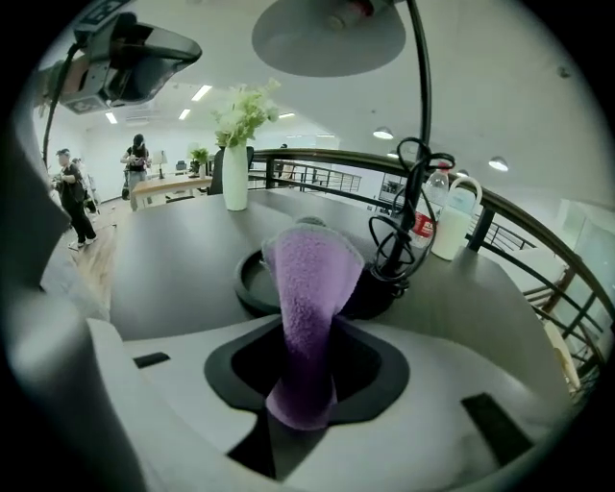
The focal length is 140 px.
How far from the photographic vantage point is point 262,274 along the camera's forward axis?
0.604 feet

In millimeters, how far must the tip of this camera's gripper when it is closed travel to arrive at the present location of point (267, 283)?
79

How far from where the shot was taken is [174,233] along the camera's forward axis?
24.6cm

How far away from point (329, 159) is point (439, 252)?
0.715 meters

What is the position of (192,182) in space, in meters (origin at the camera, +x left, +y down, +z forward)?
(1.014, -0.523, 1.003)

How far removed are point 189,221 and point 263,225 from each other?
0.640 ft

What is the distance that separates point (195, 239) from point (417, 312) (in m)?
0.378

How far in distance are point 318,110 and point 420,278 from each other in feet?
14.181

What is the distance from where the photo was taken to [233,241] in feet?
0.816

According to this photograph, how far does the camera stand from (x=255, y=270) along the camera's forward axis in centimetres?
18.7

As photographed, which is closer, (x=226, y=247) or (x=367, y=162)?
(x=226, y=247)

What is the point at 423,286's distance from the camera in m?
0.194

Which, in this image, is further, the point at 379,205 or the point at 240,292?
the point at 379,205

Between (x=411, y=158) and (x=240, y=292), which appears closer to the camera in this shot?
(x=240, y=292)

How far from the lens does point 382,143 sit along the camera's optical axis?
510.7 centimetres

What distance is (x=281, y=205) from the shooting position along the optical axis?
50.5 centimetres

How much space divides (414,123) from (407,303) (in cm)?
578.3

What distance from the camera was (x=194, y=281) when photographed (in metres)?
0.153

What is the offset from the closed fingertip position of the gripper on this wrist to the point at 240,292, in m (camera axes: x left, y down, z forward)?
(0.066, 0.001, 0.035)

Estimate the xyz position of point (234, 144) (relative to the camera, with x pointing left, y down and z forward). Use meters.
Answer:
(0.190, -0.250, 0.304)

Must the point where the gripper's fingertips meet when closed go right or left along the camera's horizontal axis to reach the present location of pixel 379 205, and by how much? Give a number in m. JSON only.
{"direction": "right", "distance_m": 0.377}

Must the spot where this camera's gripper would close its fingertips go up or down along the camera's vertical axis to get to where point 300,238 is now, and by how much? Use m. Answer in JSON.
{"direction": "up", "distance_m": 0.055}

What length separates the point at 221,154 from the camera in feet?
3.209

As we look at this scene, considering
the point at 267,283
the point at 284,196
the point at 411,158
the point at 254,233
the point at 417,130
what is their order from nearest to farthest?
the point at 267,283, the point at 254,233, the point at 284,196, the point at 417,130, the point at 411,158

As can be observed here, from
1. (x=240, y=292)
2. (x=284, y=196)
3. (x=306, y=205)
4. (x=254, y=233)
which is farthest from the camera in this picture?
(x=284, y=196)

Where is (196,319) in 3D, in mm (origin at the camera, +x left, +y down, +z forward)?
(111, 76, 111)

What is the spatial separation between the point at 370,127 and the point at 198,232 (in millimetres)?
6130
